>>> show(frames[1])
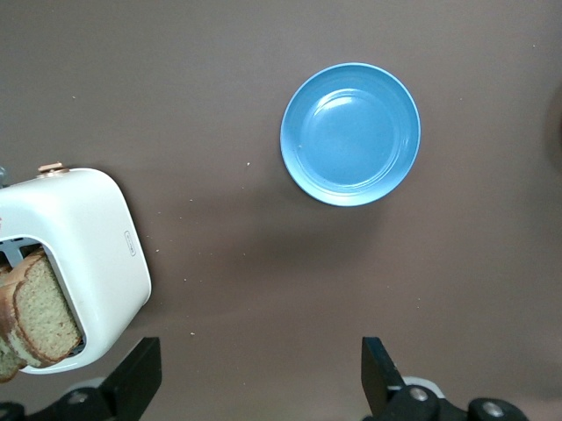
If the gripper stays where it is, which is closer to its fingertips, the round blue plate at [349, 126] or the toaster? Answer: toaster
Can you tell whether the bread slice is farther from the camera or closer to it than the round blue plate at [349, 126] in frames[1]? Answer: closer
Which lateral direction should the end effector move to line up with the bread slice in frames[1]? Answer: left
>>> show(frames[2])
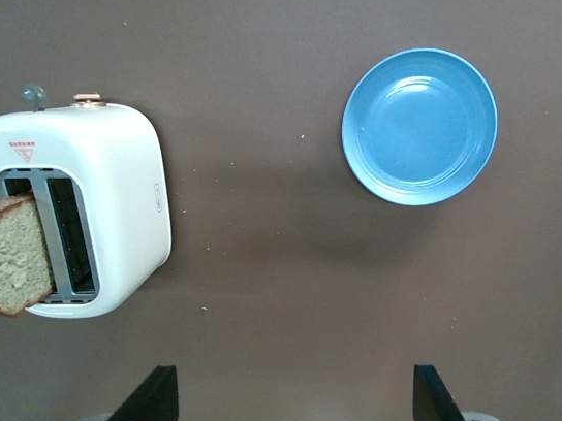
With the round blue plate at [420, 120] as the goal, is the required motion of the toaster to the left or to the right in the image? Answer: right
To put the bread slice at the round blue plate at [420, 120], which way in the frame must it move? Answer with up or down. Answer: up
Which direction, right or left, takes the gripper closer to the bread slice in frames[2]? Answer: left
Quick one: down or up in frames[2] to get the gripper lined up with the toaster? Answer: up
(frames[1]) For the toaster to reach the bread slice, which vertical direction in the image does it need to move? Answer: down
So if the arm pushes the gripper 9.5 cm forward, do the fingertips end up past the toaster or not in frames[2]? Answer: no
